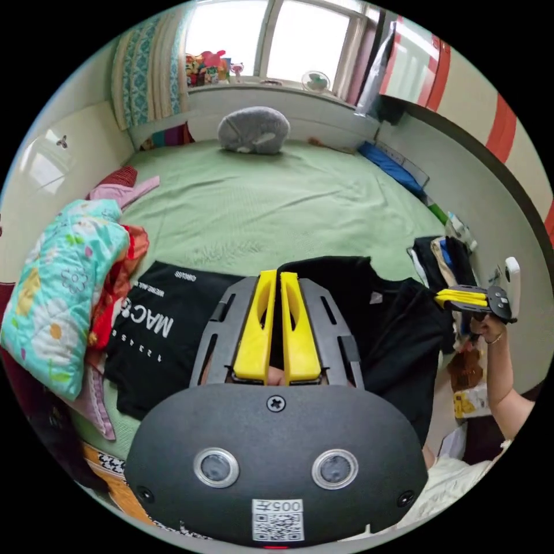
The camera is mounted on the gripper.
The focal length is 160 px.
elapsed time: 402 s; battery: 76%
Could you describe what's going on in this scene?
A gripper with yellow fingers is held over a bed with a green sheet, where dark clothes are laid out and colorful bedding is piled on the left. A person's arm on the right holds a second, similar gripper. A bright window with small items on its sill is at the back.
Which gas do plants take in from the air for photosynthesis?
Carbon dioxide
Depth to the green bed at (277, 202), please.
~54.2 cm.
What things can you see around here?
I can see a bed with a green sheet, black clothes, a floral turquoise bundle, a grey cushion, a patterned curtain, a window and two grippers with yellow fingers.
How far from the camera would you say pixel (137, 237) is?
~40.4 cm.
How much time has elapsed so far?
The elapsed time is 402 seconds.
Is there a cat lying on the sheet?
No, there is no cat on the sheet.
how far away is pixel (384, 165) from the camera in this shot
~101.6 cm.
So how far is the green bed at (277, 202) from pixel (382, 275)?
~43.2 cm.
